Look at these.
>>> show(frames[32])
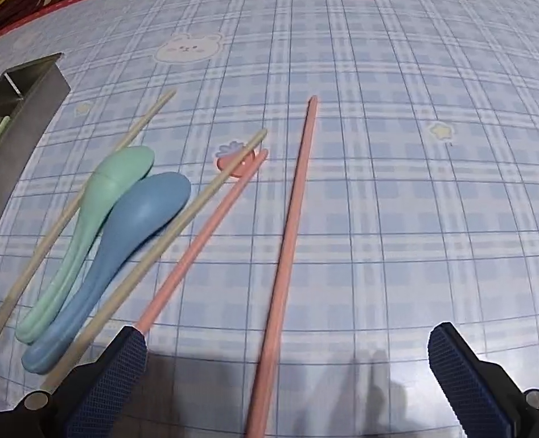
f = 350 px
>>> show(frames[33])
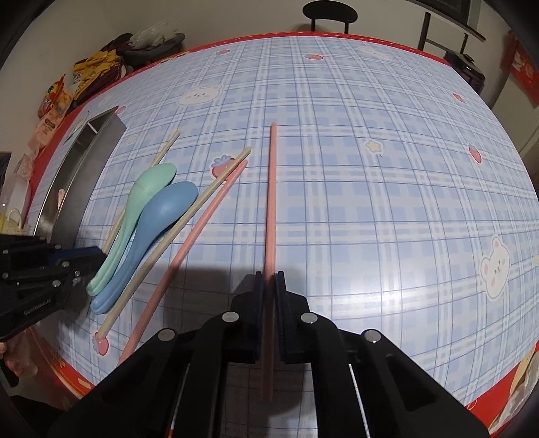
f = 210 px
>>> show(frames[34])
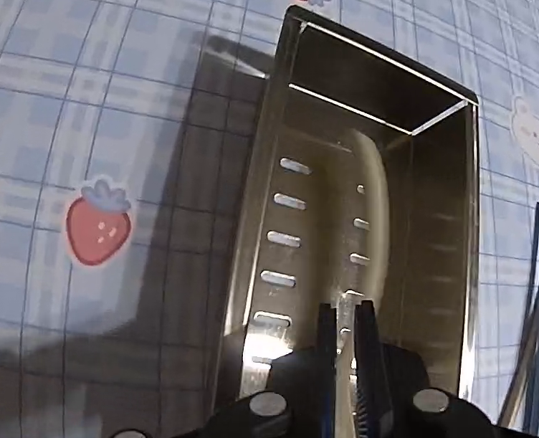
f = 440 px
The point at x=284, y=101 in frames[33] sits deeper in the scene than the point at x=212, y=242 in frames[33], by 51 mm.
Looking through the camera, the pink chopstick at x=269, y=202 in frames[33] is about 153 mm away.
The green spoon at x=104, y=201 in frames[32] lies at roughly 191 mm from the camera.
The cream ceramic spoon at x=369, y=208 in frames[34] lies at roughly 190 mm from the camera.
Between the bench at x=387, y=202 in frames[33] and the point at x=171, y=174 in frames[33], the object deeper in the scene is the point at x=171, y=174 in frames[33].
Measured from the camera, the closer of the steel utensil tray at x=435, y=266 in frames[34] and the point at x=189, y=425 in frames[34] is the point at x=189, y=425 in frames[34].
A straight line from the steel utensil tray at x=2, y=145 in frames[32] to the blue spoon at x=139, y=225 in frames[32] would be 155 mm long.
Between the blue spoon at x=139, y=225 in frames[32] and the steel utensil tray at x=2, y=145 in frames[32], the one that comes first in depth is the blue spoon.
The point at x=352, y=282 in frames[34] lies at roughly 183 mm from the camera.
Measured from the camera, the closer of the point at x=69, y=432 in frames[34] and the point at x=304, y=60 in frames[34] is the point at x=69, y=432 in frames[34].
